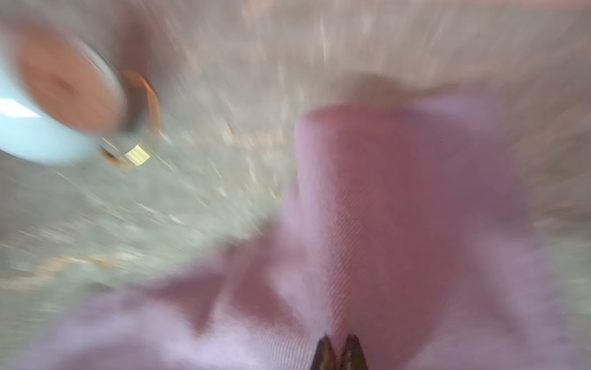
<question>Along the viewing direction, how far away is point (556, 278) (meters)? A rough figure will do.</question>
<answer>around 0.16 meters</answer>
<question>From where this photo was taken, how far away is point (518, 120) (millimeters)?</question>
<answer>around 179 millimeters</answer>
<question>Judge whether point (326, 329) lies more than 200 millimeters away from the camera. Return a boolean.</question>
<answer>false</answer>
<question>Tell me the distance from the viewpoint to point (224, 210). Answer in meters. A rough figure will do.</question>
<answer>around 0.23 meters</answer>
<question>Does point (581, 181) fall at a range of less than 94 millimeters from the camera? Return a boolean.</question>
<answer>false</answer>
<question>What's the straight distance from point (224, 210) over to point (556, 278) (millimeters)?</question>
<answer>around 225 millimeters</answer>
